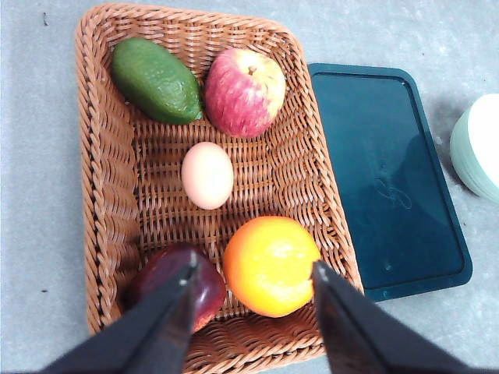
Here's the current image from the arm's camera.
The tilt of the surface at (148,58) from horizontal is 8°.
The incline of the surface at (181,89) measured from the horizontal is 33°.
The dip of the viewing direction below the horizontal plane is 65°.
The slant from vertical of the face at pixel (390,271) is 88°.
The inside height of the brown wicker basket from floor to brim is 5.5cm.
